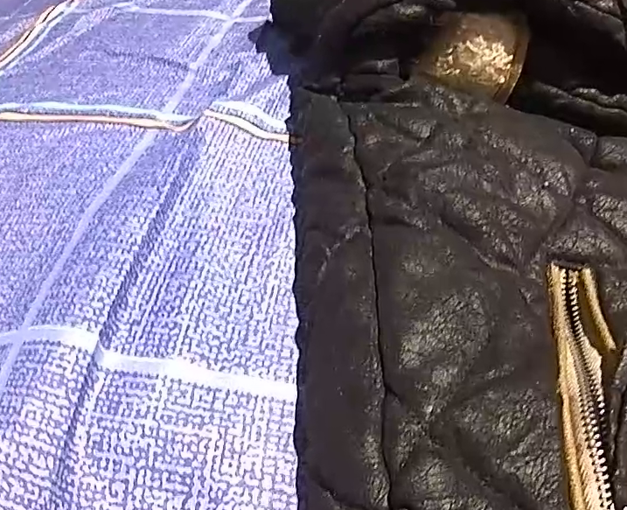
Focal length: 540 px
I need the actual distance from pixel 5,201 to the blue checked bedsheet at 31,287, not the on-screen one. approx 0.067 m
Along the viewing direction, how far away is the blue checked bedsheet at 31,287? It's roughly 0.209 m from the lens.
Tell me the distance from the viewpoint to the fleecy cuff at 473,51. 0.261 m.
